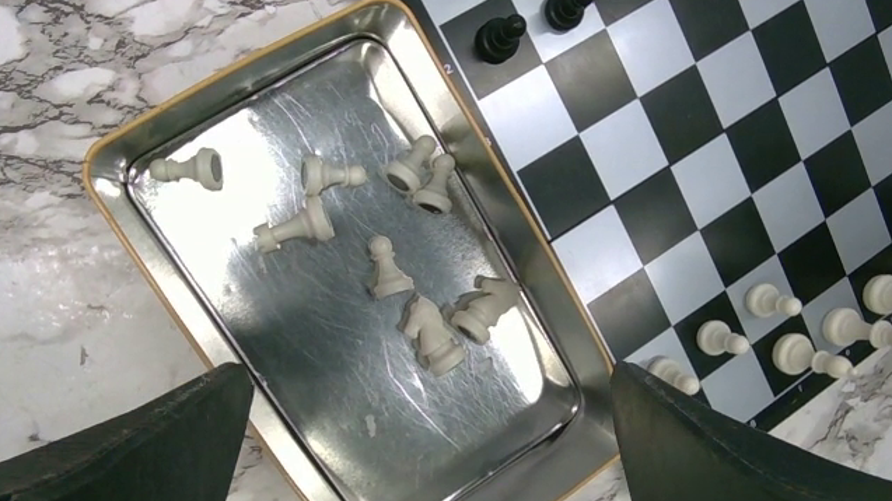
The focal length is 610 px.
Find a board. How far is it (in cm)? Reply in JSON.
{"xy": [768, 130], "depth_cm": 27.2}
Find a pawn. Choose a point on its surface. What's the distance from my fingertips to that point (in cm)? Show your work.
Where the fingertips would meet: pixel (428, 376), depth: about 14.9 cm
Pawn: pixel (310, 223), depth: about 23.4 cm
Forward = object depth - fingertip depth = 23.4 - 14.9 = 8.5 cm
Right of the fingertips: about -5.0 cm
Down from the fingertips: about -4.8 cm
Total distance = sqrt(forward^2 + right^2 + down^2) = sqrt(8.5^2 + (-5.0)^2 + (-4.8)^2) = 11.0 cm
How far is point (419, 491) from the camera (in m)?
0.265
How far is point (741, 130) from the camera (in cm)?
26.9
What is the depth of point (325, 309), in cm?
24.5
